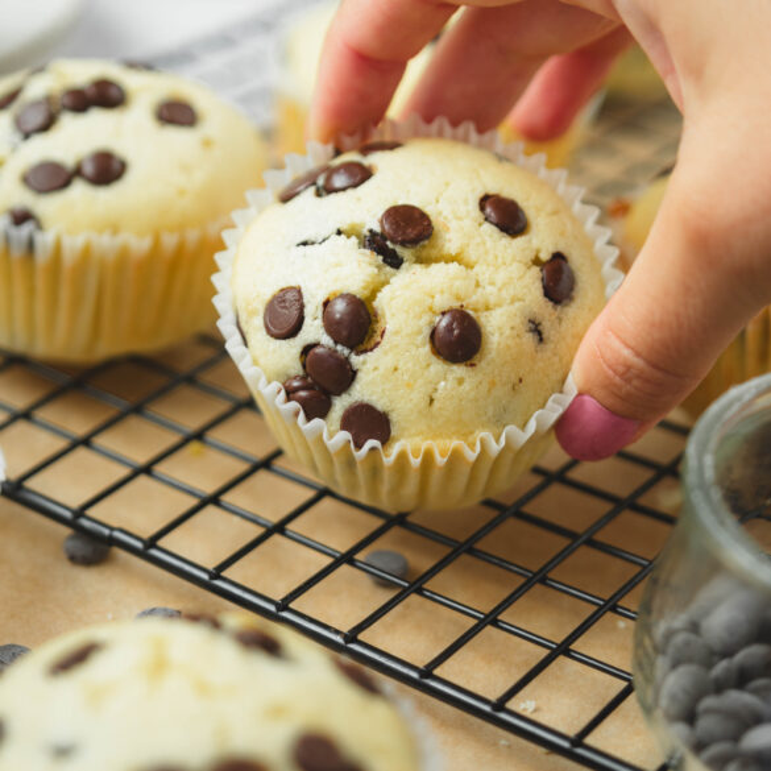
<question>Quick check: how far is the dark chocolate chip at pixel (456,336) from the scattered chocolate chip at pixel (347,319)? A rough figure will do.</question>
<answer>I get 2 centimeters.</answer>
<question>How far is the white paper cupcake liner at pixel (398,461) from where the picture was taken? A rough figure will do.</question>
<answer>Its depth is about 29 centimeters.</answer>
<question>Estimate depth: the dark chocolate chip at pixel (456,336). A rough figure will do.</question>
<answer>It's 28 centimeters away.</answer>
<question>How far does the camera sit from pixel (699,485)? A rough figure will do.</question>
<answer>I'd say 24 centimeters.</answer>
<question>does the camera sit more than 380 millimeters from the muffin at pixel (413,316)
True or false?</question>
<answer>False</answer>
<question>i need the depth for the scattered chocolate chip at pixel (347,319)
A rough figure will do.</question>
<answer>It's roughly 28 centimeters from the lens.</answer>
